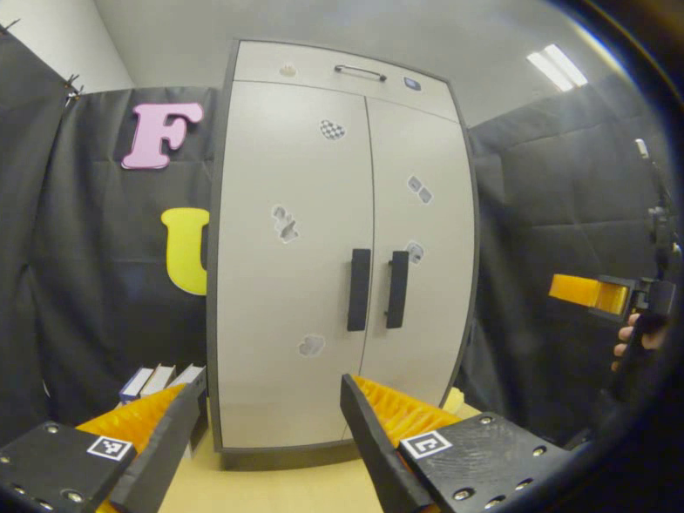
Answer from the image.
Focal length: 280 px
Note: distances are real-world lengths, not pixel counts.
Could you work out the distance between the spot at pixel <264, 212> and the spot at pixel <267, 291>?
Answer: 14.4 cm
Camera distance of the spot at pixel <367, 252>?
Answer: 44.6 cm
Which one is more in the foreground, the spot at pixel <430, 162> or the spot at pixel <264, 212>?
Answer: the spot at pixel <264, 212>
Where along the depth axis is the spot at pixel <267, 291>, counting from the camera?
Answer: 42.7 cm
